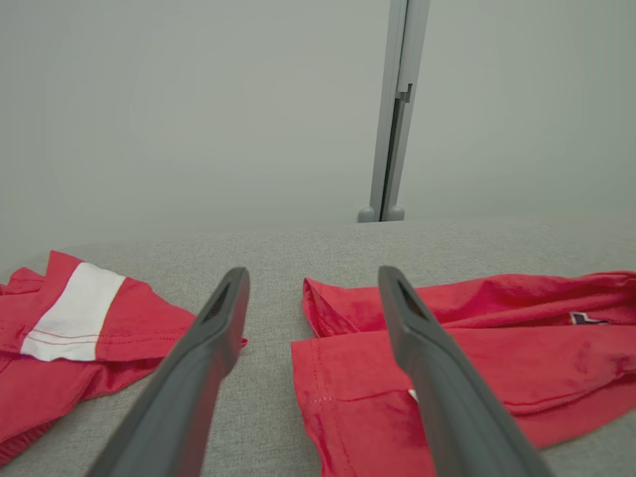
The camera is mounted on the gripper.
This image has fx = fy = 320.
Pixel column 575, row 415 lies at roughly 18 cm from the camera.
